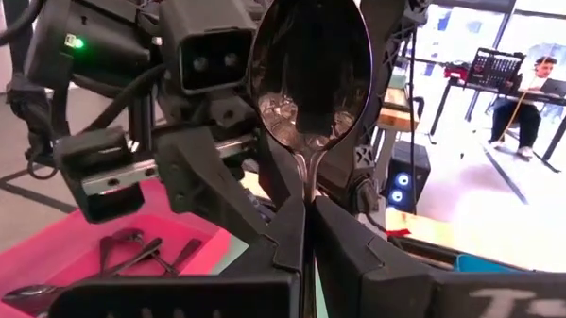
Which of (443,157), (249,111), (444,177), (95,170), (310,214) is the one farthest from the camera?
(443,157)

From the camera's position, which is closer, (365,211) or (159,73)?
(159,73)

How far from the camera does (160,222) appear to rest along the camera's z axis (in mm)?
499

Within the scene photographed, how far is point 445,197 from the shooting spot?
247.7 centimetres

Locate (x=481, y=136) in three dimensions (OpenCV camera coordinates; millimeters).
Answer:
(2359, -270, 3619)

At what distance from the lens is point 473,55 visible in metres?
3.403

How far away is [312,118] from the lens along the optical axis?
11.3 cm

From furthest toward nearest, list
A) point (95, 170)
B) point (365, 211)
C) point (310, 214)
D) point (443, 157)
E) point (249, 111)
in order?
point (443, 157)
point (365, 211)
point (249, 111)
point (95, 170)
point (310, 214)

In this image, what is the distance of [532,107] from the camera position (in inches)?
130.64

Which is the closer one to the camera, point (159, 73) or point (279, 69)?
point (279, 69)

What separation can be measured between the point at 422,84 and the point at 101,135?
13.053 feet

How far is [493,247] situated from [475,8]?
12.628ft

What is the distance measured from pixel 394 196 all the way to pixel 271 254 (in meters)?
1.899

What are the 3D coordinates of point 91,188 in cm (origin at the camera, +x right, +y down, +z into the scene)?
(-10.5, 1.6, 16.9)

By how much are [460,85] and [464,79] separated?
7.1 centimetres

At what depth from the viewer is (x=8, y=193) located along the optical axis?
1745 millimetres

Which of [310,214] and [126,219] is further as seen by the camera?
[126,219]

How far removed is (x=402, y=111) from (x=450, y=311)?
1.256m

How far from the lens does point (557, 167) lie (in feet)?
11.029

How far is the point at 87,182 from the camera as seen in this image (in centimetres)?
16.7

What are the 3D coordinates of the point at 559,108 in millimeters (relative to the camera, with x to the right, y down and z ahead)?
(3030, -548, 3313)

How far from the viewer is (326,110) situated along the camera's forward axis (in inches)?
4.43
